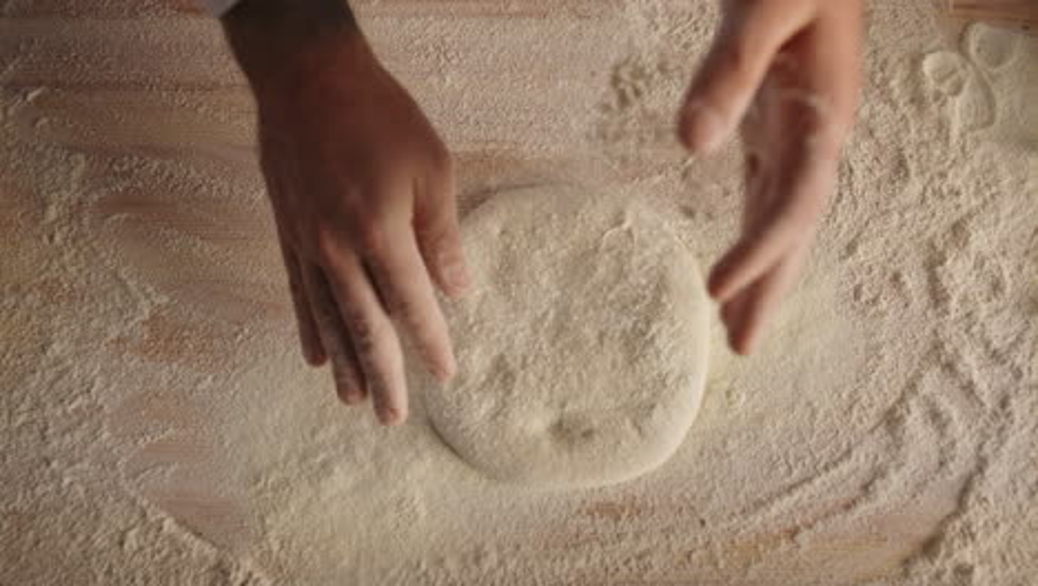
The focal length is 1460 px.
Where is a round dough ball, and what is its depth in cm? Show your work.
Pixel: (573, 340)
Opposite edges: (548, 487), (597, 194)
Size in the image = √((597 − 548)² + (487 − 194)²) = 297 px
Physical size ≈ 14.5 cm
Depth = focal length × physical size / size in the image = 1460 × 14.5 / 297 = 71.3 cm
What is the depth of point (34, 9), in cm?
78.6
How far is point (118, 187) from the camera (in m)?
0.760
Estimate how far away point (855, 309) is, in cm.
74.3
